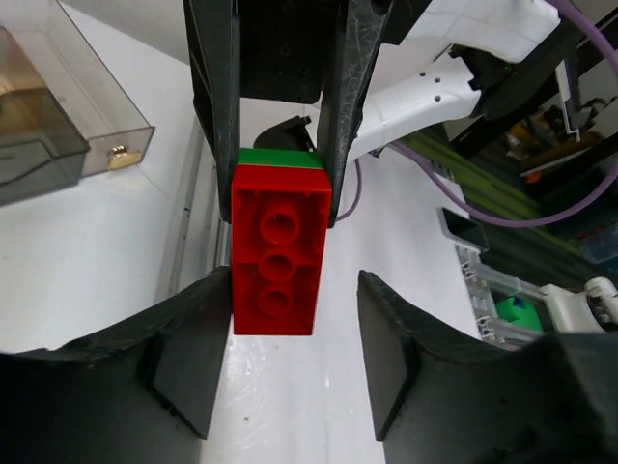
Is the red plastic brick @ (281,246) less than 50 mm from where the fingers end? yes
